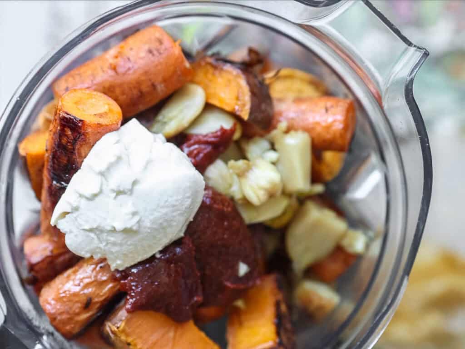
Can you tell whether the pale yellow vegetable piece seen at <313, 235> is broader than 4 cm? -> no
For a 7.2 cm opening, is the soft white cheese seen at <128, 197> narrow enough? -> yes
Hey, how wide's the charred carrot seen at <133, 71>? In centimeters, please. Digits only. -> 2.5
The pale yellow vegetable piece seen at <313, 235> or the roasted carrot seen at <60, 169>, which one's closer? -> roasted carrot
How far is the charred carrot seen at <133, 71> from me, looking through this camera? In centimeters, please. Digits only. -> 26.7
